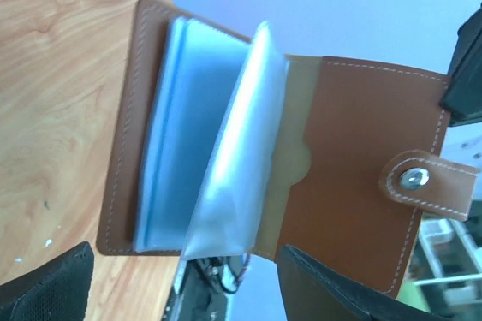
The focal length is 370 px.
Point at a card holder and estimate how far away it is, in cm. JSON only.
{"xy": [339, 207], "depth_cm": 17.0}
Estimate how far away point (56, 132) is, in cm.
27.4
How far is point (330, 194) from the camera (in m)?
0.17
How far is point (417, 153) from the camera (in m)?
0.14
